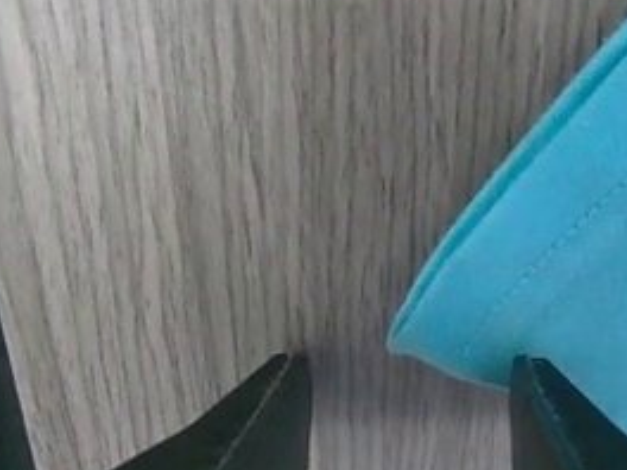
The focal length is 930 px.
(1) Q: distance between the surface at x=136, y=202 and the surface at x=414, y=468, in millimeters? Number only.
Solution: 66
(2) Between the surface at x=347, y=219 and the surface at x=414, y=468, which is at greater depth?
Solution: surface at x=414, y=468
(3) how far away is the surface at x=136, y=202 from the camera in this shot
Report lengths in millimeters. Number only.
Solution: 139
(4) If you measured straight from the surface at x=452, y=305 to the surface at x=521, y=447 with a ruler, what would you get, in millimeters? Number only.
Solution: 24
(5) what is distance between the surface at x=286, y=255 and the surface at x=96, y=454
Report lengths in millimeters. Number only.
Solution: 54
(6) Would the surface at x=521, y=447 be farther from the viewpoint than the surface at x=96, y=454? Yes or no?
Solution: No.
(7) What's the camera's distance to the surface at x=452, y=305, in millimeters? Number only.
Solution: 138
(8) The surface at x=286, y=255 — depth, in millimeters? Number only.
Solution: 141
